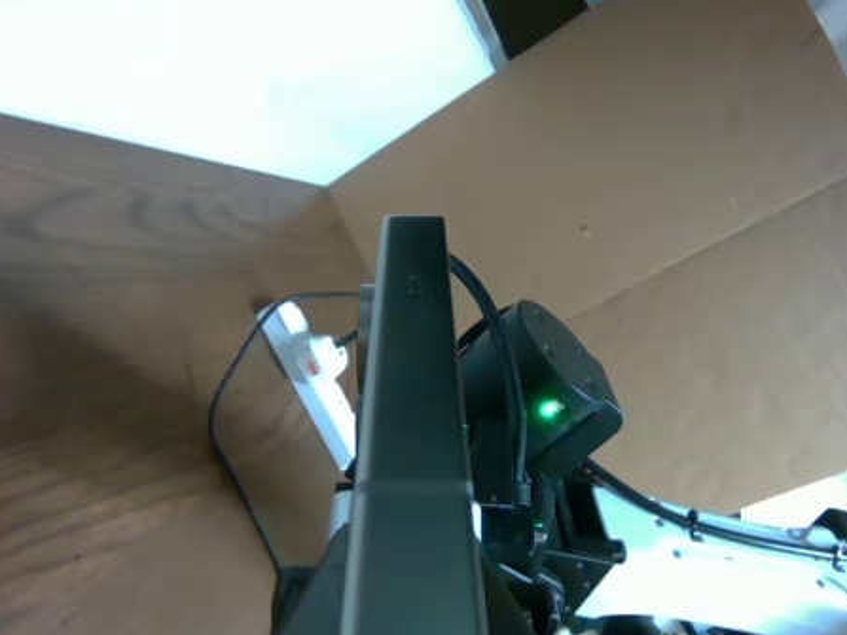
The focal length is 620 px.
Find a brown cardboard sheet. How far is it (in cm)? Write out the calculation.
Position in the image: (796, 357)
Endpoints: (713, 245), (830, 474)
Apparent size = sqrt((830 - 713)^2 + (474 - 245)^2) = 257 px
Actual size ≈ 39.2 cm
Distance = focal length * actual size / apparent size = 620 * 39.2 / 257 = 94.6 cm
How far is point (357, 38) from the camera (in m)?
0.685
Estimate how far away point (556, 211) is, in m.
0.974
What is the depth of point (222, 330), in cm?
62.9
